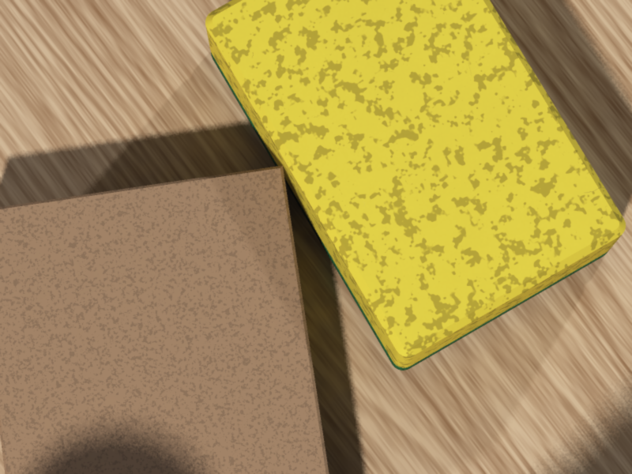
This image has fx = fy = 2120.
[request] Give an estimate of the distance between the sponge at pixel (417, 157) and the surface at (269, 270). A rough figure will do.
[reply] about 51 mm
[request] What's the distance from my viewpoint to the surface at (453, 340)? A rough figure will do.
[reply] about 595 mm
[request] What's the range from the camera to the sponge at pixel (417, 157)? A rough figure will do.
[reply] about 579 mm
